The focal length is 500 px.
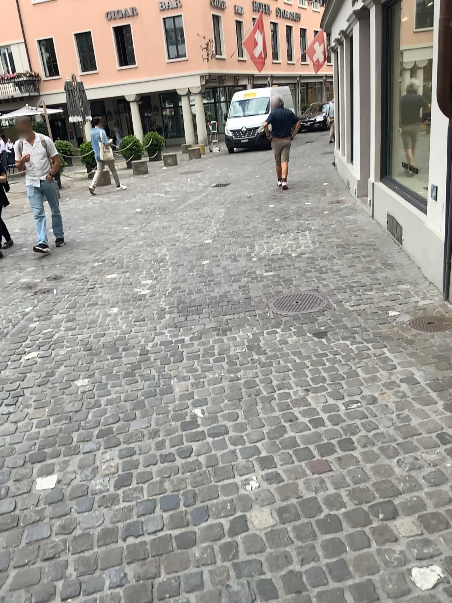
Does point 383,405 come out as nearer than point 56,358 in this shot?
Yes

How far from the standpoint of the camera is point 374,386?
2.92m

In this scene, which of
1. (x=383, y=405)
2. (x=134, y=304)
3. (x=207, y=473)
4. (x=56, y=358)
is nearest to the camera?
(x=207, y=473)

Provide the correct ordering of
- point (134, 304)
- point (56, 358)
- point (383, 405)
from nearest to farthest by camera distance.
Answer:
point (383, 405) → point (56, 358) → point (134, 304)

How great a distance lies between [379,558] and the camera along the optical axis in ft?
5.93

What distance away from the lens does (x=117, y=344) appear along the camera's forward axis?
398 centimetres

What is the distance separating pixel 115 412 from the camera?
3010 mm

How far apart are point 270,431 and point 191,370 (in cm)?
95

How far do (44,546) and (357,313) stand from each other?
2.75 metres

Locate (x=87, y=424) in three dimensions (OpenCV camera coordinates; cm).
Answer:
(-80, 75, 292)

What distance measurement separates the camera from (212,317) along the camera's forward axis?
4.27 m

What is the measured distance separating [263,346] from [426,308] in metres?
1.32

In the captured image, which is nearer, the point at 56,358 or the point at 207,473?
the point at 207,473

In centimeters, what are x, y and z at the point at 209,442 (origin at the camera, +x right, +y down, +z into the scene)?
(-8, 77, 261)

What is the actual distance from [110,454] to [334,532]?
1.22 metres

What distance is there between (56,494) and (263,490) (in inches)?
38.3

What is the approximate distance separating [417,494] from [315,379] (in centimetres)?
109

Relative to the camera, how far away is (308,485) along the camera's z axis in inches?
86.8

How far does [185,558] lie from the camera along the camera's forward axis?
1.91m

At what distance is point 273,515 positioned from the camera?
2055mm

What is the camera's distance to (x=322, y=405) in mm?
2805

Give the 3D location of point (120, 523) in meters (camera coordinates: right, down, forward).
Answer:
(-0.45, 0.97, 2.14)
